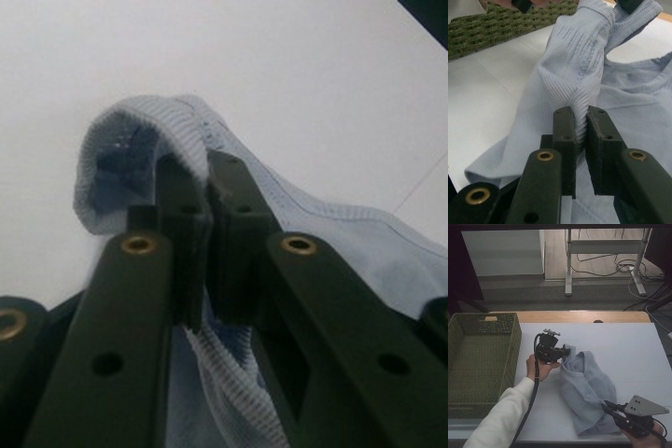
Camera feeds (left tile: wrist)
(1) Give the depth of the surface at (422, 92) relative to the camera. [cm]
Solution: approx. 36.0 centimeters
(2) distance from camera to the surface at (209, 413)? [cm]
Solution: approx. 17.4 centimeters
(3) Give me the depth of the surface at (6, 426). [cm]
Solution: approx. 4.9 centimeters
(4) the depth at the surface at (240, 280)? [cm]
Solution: approx. 9.0 centimeters
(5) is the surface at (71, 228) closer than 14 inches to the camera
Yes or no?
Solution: yes
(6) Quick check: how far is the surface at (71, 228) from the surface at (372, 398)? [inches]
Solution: approx. 6.3 inches
